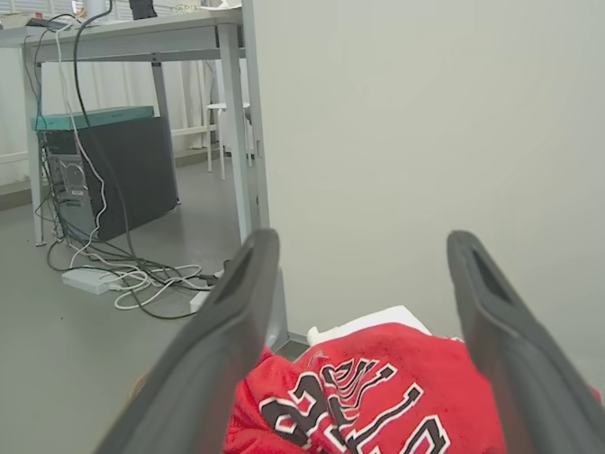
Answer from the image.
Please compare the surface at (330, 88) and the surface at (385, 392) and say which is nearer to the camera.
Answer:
surface at (385, 392)
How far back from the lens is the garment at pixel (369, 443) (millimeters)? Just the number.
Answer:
263
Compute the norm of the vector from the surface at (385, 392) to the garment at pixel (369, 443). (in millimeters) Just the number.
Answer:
36
